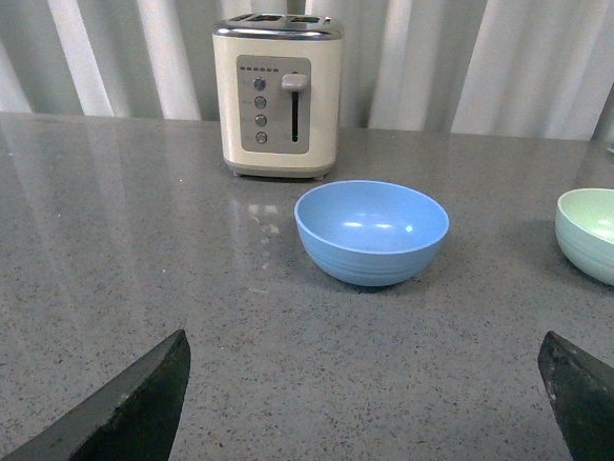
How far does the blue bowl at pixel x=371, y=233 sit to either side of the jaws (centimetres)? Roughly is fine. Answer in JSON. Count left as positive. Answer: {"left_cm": -4}
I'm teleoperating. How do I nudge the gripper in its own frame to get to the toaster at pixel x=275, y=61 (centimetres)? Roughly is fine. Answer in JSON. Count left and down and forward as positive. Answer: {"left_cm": 6, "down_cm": -3, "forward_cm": 44}
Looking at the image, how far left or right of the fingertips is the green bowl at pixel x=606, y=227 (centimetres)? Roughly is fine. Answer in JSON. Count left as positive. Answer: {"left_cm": -29}
